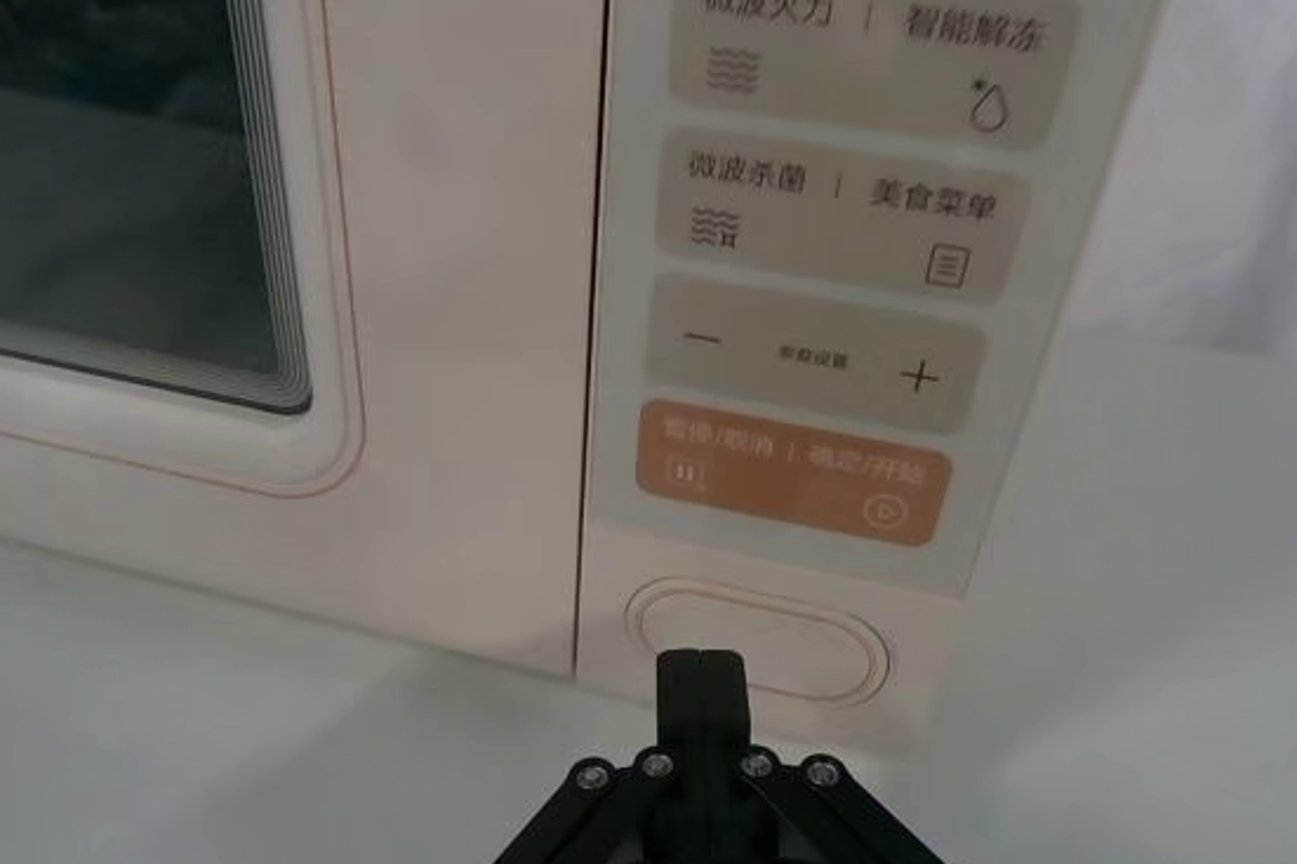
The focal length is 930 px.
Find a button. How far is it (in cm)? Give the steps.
Position in the image: (803, 653)
Endpoints: (628, 604), (885, 674)
Span in pixels = √((885 - 628)² + (674 - 604)²) = 266 px
Actual span ≈ 5.8 cm
Depth = focal length × actual span / span in pixels = 930 × 5.8 / 266 = 20.3 cm
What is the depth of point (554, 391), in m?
0.18
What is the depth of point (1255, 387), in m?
0.41
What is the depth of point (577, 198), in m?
0.16
